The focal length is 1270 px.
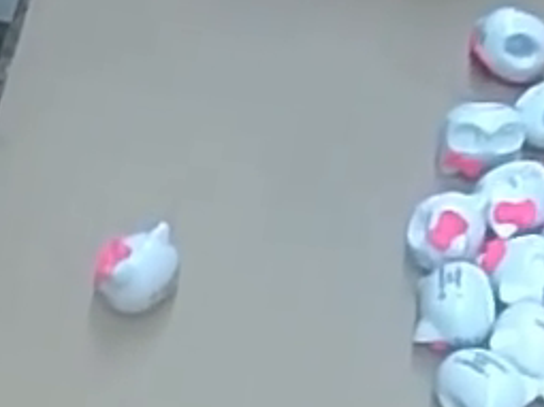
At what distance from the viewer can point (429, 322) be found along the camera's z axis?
0.375 m

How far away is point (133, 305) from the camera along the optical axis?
372 millimetres

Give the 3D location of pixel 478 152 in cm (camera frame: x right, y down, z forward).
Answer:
(6.4, -1.6, 41.2)

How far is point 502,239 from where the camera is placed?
39.7cm

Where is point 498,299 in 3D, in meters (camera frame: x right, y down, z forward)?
(0.065, 0.028, 0.379)

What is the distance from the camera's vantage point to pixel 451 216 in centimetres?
38.3

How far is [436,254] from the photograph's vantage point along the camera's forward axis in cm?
38.5

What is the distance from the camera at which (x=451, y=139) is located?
0.414m

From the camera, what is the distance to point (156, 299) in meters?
0.376

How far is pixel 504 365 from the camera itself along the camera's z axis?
14.15 inches

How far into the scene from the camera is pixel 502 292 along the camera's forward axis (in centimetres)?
38.0
